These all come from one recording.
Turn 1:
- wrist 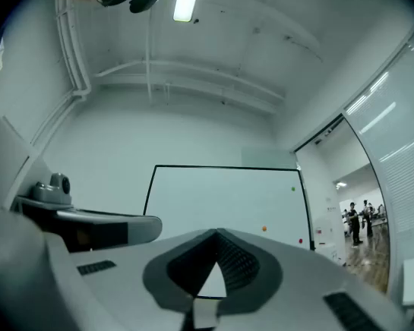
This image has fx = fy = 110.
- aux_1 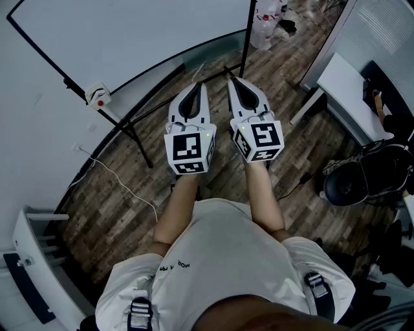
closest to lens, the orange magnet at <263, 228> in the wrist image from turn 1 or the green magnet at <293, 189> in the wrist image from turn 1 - The orange magnet
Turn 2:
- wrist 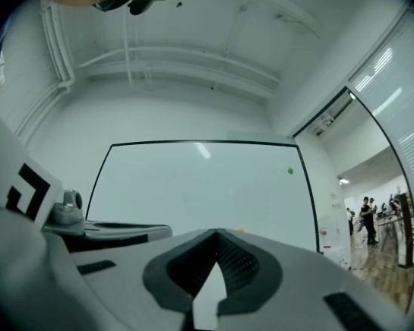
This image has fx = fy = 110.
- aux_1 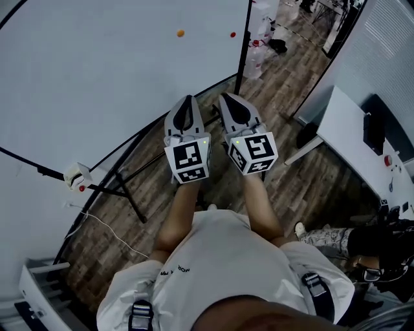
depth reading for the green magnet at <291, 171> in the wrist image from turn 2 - 1.5 ft
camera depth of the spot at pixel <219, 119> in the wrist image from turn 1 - 6.5 ft
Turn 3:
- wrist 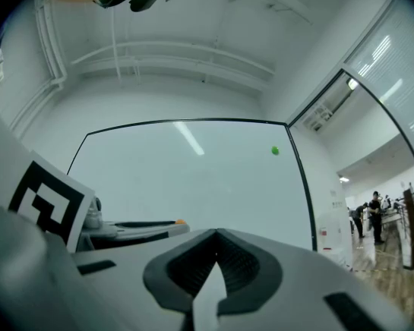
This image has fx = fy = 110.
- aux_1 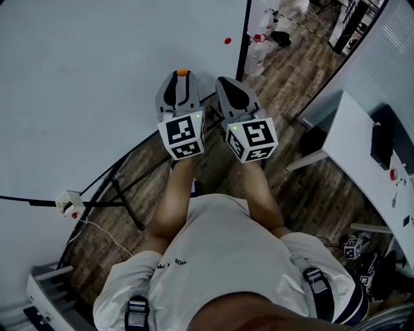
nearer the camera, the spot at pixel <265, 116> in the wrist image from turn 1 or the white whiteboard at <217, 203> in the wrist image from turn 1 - The white whiteboard at <217, 203> in the wrist image from turn 1
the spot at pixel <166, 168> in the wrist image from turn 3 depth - 1.3 ft
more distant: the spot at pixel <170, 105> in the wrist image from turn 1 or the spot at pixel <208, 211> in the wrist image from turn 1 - The spot at pixel <170, 105> in the wrist image from turn 1
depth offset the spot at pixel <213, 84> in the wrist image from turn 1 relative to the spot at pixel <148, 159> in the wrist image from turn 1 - 1.3 ft
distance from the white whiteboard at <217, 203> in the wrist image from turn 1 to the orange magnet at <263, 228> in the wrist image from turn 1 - 1.1 ft
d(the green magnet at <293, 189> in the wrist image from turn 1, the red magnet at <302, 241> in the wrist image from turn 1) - 1.3 ft
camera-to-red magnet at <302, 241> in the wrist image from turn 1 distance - 1.7 ft
